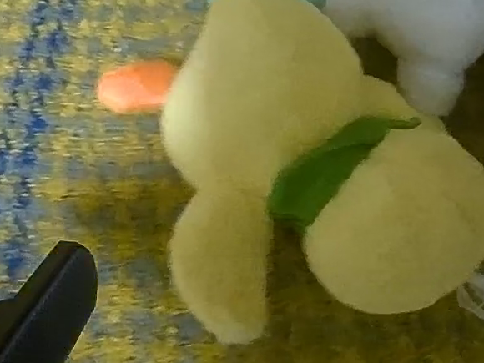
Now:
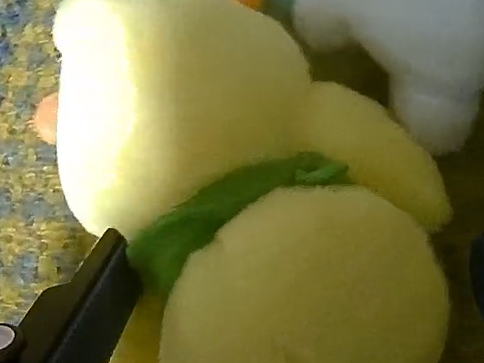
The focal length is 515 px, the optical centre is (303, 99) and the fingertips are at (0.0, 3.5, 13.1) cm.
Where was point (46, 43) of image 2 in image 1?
[103, 36]
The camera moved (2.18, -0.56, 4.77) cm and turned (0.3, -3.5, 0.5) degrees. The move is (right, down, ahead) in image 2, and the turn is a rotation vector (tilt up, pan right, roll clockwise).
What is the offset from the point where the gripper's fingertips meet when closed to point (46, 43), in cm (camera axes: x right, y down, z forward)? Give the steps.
Match in image 1: (103, 36)
Lens distortion: too large to triangulate
Estimated depth ≈ 18.4 cm
Right of the camera ≈ -10.1 cm
Down from the camera ≈ -2.2 cm
Offset = (right, down, depth) - fingertips = (-10.1, -2.2, 18.4) - (0.0, 3.5, 13.1) = (-10.1, -5.7, 5.3) cm
Between the fingers? no
